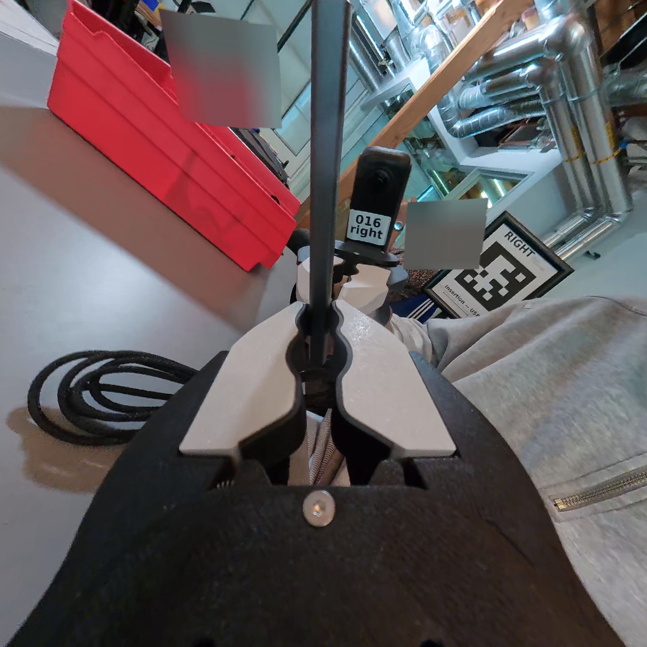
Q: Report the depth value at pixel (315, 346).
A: That's 13.3 cm.
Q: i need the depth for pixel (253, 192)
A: 33.0 cm, roughly.
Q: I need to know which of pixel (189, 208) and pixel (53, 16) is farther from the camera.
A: Pixel (53, 16).
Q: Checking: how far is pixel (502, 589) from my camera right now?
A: Depth: 4.1 cm.
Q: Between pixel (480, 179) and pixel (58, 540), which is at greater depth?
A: Pixel (480, 179) is the farther one.
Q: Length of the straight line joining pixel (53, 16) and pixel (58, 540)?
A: My estimate is 345.4 cm.
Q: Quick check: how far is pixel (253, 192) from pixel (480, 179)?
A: I'd say 442.8 cm.
